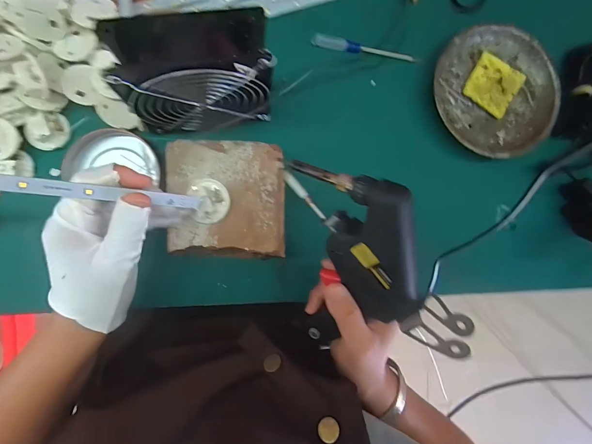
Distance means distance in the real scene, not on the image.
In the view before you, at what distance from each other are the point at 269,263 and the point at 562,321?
1.282 ft

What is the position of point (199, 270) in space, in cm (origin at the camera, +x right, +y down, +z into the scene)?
(-9.8, 4.9, 33.4)

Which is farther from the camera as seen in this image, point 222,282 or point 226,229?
point 222,282

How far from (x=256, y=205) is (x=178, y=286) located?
0.377 feet

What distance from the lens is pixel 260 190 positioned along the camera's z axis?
0.992 ft

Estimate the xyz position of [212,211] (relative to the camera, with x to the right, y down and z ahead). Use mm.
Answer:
(-72, -9, 285)

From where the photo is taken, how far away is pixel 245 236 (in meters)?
0.300

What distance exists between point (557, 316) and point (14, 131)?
2.141 feet

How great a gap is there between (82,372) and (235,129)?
27.6cm

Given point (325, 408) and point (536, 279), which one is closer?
point (325, 408)

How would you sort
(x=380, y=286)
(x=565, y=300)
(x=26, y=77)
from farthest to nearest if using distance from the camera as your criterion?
(x=565, y=300)
(x=26, y=77)
(x=380, y=286)

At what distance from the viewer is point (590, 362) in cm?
40.5

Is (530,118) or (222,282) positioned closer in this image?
(222,282)

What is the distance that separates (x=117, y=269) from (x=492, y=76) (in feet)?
1.398

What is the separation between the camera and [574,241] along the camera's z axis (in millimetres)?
387

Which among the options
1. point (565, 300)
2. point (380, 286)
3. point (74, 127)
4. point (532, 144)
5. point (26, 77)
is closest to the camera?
point (380, 286)

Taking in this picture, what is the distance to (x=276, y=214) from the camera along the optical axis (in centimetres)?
30.3

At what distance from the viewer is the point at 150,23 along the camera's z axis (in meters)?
0.231

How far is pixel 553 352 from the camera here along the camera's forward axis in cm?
44.9

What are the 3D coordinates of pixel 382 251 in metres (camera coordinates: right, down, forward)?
(0.062, 0.021, 0.236)

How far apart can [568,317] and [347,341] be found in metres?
0.341

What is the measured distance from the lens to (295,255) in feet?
1.124

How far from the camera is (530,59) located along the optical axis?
37.8 cm
